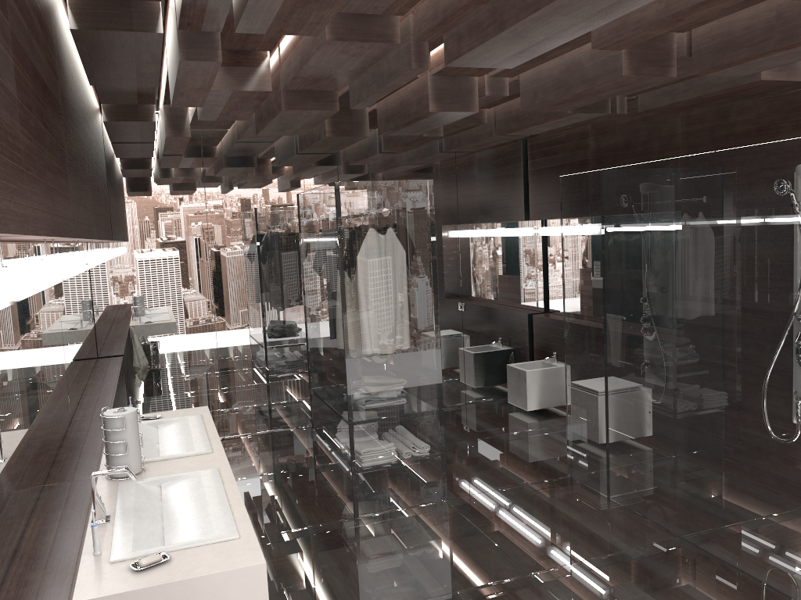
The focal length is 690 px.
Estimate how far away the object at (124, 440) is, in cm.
268.3
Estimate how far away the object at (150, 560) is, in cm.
192.6
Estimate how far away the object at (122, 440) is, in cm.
268.7
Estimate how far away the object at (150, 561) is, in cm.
192.7
